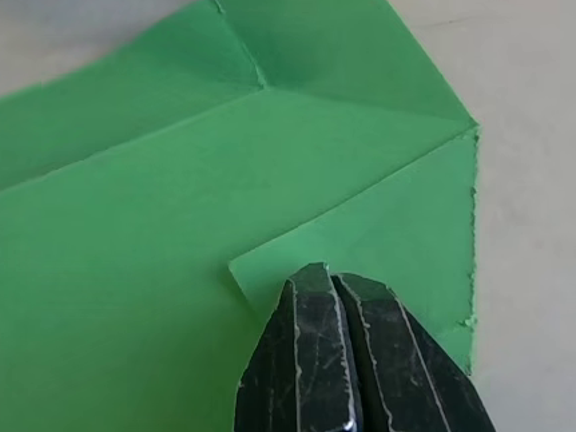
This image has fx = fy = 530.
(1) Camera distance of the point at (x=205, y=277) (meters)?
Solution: ~0.108 m
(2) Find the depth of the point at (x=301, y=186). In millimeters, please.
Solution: ~119 mm
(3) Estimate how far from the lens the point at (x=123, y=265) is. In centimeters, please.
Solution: ~10.9 cm
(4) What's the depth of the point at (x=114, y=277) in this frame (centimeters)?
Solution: ~10.8 cm
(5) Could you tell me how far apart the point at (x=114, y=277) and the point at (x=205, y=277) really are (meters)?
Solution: ~0.019 m
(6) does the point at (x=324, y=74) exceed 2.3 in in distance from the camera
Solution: yep
